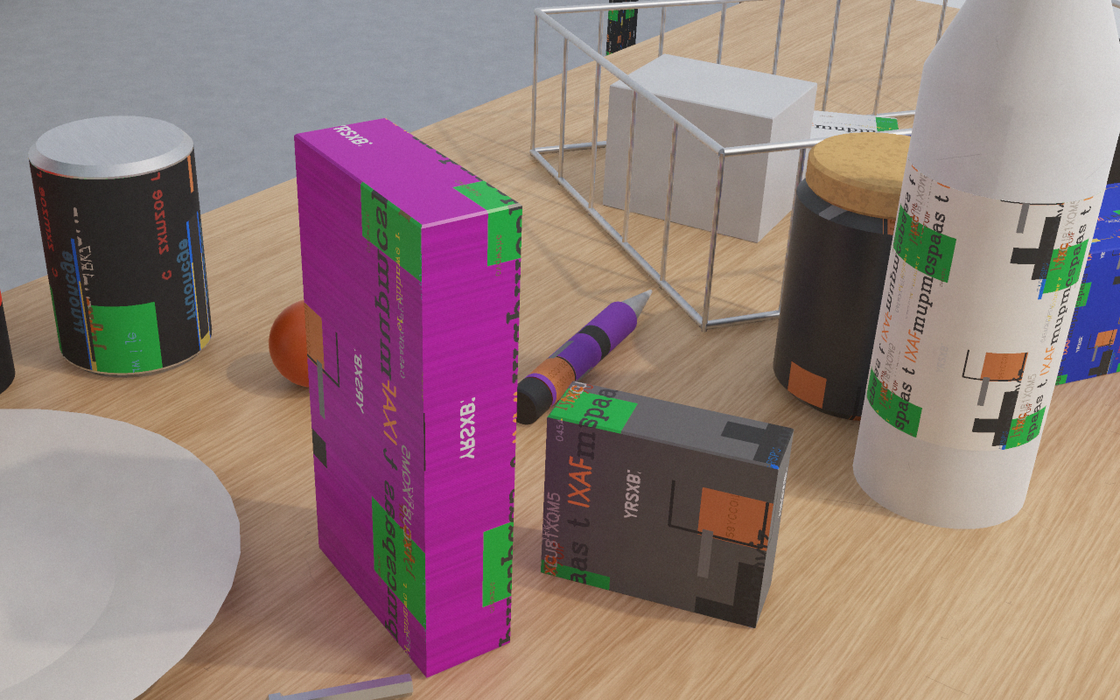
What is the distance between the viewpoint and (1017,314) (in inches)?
20.39

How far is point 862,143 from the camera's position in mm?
630

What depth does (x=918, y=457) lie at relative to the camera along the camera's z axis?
0.56 m

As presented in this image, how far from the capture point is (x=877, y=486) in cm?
58.1

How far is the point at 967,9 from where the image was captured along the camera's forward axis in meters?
0.50

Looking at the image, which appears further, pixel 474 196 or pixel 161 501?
pixel 161 501

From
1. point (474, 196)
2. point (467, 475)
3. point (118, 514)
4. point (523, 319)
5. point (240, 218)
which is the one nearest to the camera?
point (474, 196)

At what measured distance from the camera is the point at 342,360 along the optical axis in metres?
0.47

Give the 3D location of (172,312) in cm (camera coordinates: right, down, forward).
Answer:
(-18.6, -1.8, 64.1)

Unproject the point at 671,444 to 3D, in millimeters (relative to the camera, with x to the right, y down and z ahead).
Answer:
(40, 34, 482)

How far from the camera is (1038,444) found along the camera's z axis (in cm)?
56.7

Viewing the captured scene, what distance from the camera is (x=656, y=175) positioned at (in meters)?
0.83

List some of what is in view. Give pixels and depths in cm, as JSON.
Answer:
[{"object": "box", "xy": [663, 500], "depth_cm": 49.4}]

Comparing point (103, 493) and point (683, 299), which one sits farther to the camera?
point (683, 299)

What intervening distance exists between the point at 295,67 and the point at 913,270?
375.9cm

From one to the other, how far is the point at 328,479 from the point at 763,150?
0.29 metres

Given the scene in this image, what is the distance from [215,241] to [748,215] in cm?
32.0

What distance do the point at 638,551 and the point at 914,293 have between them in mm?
152
